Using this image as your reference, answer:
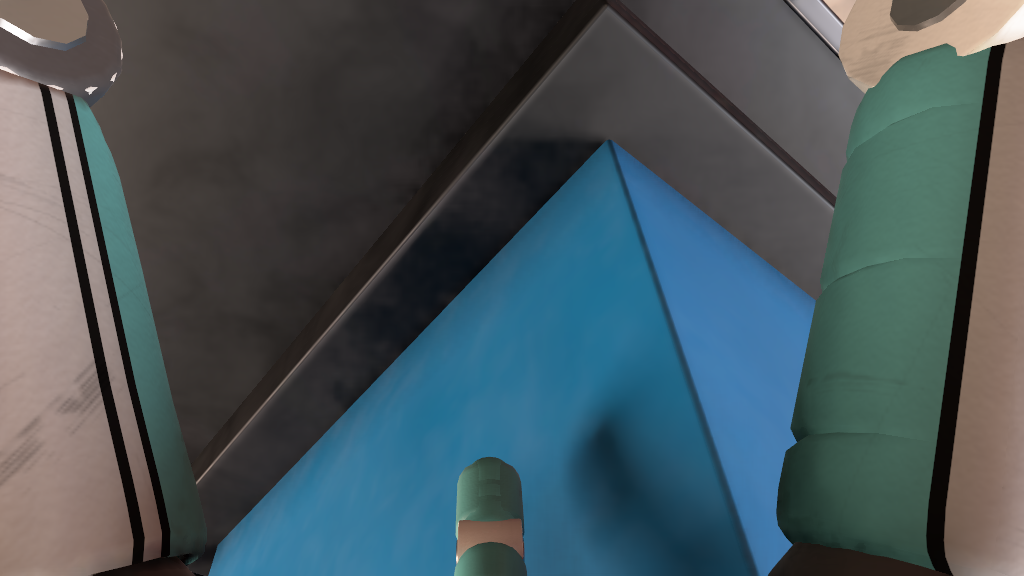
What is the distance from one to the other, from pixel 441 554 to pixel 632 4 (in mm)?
234

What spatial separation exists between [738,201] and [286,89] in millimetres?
212

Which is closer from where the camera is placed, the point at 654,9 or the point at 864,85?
the point at 864,85

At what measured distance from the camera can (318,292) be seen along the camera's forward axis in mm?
393

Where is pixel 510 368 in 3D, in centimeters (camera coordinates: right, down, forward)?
(-0.1, 3.1, 27.3)

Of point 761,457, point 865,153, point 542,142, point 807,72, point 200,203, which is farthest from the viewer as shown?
point 200,203

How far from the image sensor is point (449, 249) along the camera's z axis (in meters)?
0.336

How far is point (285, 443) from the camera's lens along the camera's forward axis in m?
0.417

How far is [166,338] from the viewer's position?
1.340ft

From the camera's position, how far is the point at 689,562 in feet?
0.530

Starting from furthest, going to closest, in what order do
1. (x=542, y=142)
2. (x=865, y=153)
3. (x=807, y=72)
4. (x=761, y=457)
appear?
(x=807, y=72) > (x=542, y=142) > (x=761, y=457) > (x=865, y=153)

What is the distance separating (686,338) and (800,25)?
0.602 ft

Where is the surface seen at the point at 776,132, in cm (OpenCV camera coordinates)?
(12.8, -7.5, 34.5)

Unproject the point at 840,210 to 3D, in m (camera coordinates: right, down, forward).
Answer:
(0.026, -0.006, 0.057)

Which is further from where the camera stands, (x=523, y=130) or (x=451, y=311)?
(x=451, y=311)

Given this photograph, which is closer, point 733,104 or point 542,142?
point 542,142

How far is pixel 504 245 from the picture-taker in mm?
336

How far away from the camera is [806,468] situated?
4.8 cm

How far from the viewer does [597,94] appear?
0.292 m

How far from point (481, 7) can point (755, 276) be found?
0.167 m

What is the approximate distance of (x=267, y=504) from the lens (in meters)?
0.434

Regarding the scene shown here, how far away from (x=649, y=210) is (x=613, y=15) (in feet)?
0.250

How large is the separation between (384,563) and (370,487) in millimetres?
51
